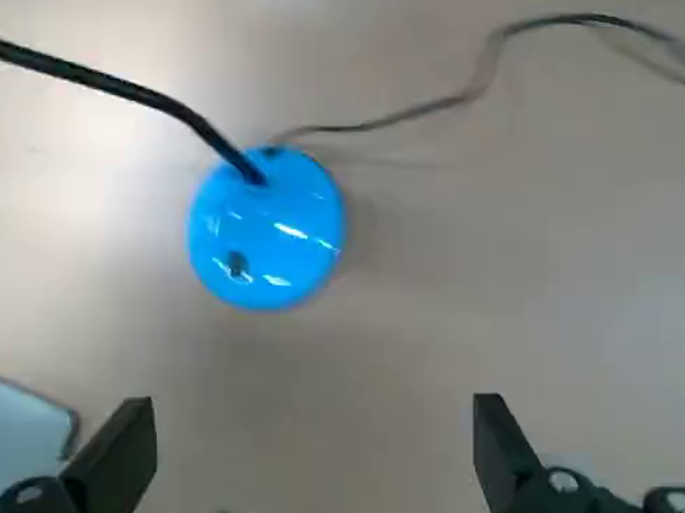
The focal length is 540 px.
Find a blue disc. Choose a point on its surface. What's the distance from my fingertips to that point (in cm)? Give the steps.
Where the fingertips would meet: at (318, 399), depth: about 15.6 cm
Blue disc: at (264, 242), depth: about 41.8 cm
Forward = object depth - fingertip depth = 41.8 - 15.6 = 26.2 cm
Right of the fingertips: about -5.6 cm
Down from the fingertips: about -2.9 cm
Total distance = sqrt(forward^2 + right^2 + down^2) = sqrt(26.2^2 + (-5.6)^2 + (-2.9)^2) = 26.9 cm
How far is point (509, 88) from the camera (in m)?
0.425
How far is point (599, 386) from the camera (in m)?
0.364
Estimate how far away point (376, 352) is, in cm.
40.3
